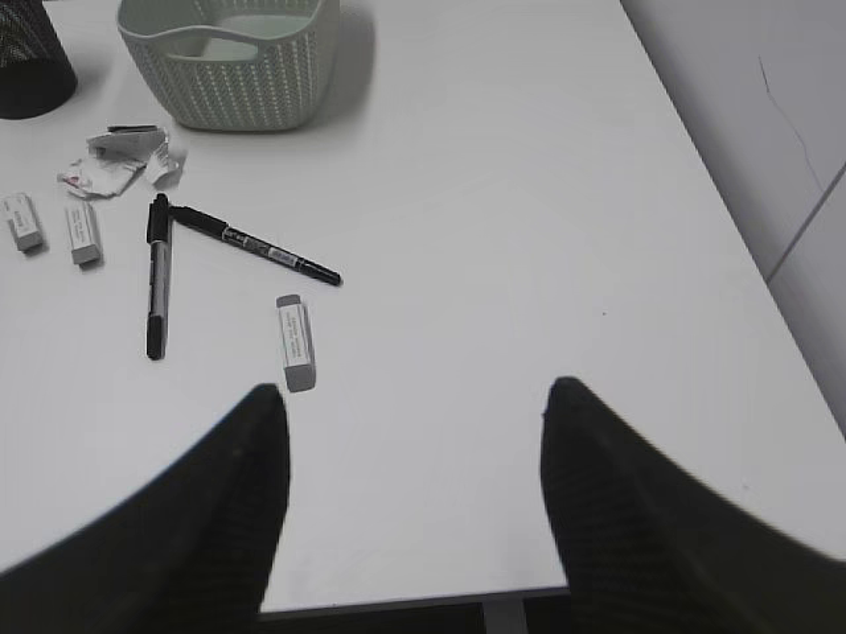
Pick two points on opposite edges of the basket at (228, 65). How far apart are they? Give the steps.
Physical size: about 14.4 cm
Opposite edges: (136, 65), (332, 65)
Size in pixels = 332 - 136 = 196 px
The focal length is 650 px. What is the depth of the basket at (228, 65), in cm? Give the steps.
Distance = focal length * physical size / size in pixels = 650 * 14.4 / 196 = 47.8 cm
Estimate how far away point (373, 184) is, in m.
0.492
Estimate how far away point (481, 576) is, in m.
0.321
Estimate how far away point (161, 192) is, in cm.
48.7
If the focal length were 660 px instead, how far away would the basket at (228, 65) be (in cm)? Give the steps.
Distance = focal length * physical size / size in pixels = 660 * 14.4 / 196 = 48.5 cm
